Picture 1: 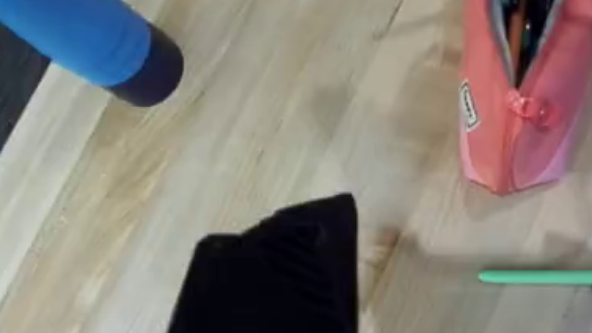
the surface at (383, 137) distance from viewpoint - 49.0 cm
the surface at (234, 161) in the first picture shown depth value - 53.0 cm
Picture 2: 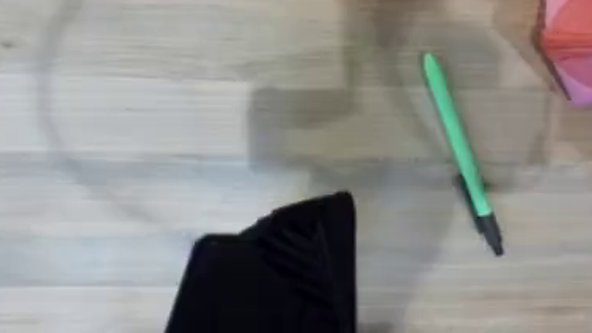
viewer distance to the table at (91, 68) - 35.0 cm
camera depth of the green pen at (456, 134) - 35.4 cm
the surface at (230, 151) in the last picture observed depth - 36.5 cm
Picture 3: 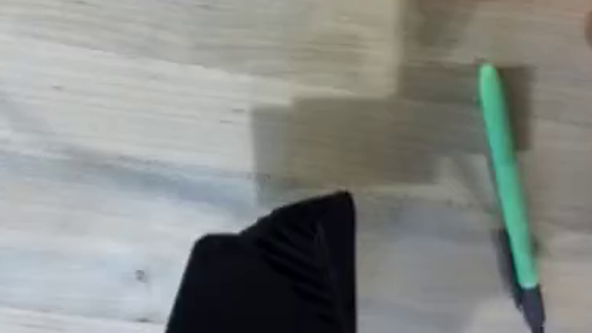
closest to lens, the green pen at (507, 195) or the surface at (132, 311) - the green pen at (507, 195)
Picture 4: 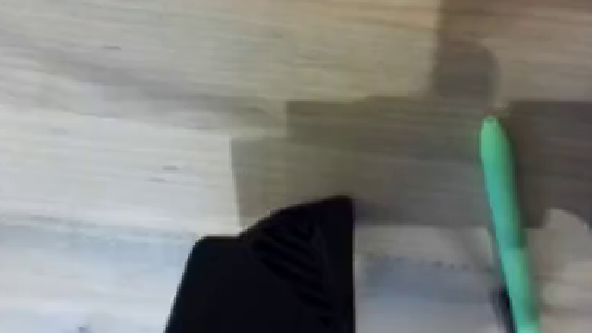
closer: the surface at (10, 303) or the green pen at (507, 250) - the green pen at (507, 250)
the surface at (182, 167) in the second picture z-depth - 36.7 cm
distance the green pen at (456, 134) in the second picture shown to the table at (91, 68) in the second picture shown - 22.3 cm
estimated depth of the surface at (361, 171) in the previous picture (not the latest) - 26.3 cm
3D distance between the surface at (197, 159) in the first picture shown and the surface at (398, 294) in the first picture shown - 22.3 cm
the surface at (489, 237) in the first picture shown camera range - 44.3 cm
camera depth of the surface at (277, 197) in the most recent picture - 20.7 cm
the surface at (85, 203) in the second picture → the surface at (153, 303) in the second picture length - 8.1 cm
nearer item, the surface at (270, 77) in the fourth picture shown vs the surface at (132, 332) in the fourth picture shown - the surface at (270, 77) in the fourth picture shown
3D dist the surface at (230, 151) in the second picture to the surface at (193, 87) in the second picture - 4.5 cm
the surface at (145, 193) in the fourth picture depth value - 21.1 cm
